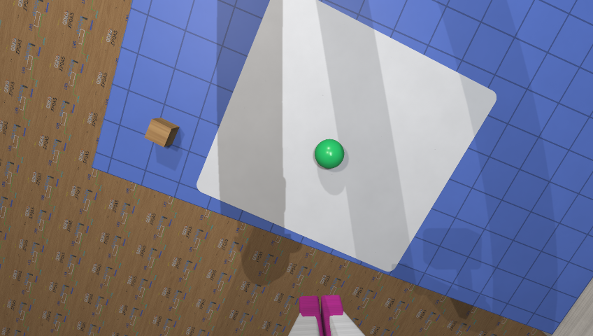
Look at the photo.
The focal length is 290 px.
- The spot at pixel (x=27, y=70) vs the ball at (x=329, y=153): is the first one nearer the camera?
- Nope
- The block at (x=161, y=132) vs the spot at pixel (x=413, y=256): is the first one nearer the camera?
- Yep
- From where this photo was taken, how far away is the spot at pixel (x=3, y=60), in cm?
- 115.4 centimetres
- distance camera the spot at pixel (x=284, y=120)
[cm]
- 43.5 centimetres
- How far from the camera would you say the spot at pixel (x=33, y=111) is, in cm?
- 120.0 centimetres
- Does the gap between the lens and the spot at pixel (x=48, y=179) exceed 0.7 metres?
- Yep
